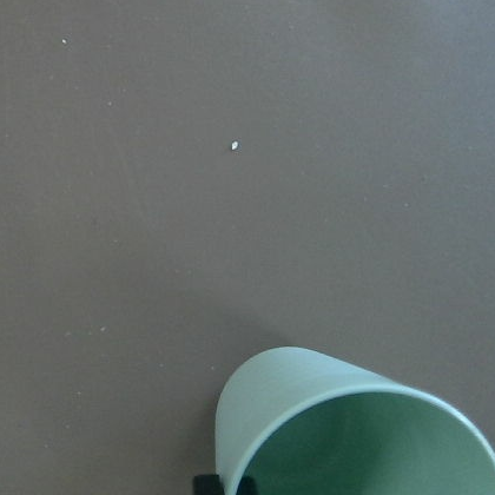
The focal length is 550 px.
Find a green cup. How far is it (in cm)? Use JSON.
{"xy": [309, 423], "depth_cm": 22.5}
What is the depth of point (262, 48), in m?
0.247
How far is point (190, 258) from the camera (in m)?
0.230
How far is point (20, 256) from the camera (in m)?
0.221
